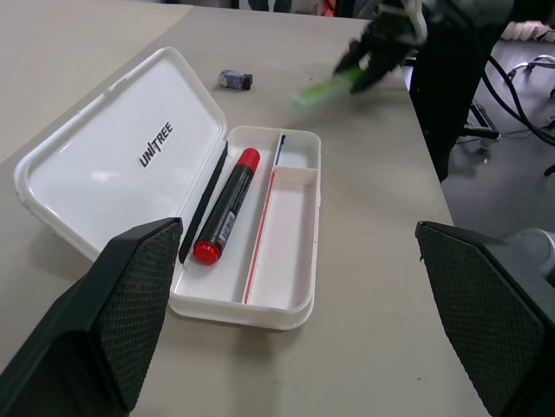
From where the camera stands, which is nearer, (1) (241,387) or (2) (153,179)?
(1) (241,387)

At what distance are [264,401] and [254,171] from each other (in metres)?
0.176

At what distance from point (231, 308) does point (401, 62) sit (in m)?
0.324

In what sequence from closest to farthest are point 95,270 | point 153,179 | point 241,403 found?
point 95,270
point 241,403
point 153,179

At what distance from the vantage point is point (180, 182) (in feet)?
0.772

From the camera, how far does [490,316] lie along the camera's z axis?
68mm

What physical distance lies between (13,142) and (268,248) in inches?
11.13

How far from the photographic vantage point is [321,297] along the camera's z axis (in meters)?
0.207

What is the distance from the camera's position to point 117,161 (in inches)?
7.51

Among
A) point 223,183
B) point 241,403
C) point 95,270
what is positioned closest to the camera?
point 95,270

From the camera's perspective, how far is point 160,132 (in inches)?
9.06

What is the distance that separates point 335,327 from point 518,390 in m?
0.135

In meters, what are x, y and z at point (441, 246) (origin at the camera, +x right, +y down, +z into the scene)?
(0.043, 0.009, 0.088)

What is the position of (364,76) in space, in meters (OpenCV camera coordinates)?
(0.097, -0.148, 0.377)

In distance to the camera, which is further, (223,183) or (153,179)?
(223,183)

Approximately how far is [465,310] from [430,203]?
0.713ft

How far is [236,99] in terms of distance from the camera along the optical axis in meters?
0.394

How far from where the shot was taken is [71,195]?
16.0cm

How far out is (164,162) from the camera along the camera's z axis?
0.225 meters

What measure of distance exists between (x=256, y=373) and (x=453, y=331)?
116 mm

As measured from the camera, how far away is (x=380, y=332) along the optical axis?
7.43 inches

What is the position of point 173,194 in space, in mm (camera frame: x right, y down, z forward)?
(-68, -10, 225)

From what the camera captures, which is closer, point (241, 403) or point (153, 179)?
point (241, 403)
